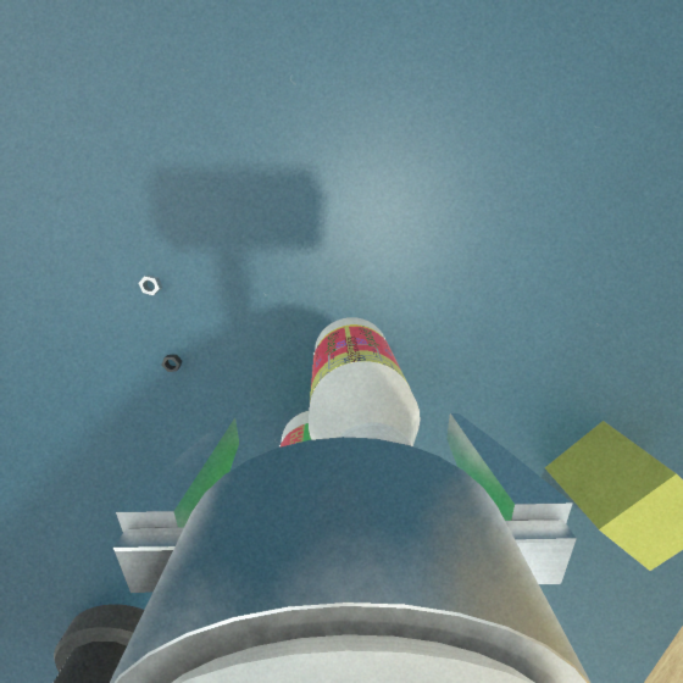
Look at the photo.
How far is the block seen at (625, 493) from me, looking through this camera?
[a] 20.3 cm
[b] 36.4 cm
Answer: a
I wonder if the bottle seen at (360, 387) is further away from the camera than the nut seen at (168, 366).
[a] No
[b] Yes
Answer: a
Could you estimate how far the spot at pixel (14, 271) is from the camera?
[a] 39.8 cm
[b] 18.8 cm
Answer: b
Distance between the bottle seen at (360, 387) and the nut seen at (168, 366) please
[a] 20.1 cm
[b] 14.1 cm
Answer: b
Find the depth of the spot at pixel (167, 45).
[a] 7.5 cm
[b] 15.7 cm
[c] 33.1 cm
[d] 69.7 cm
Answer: b
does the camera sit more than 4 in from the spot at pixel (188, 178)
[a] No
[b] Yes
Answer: b
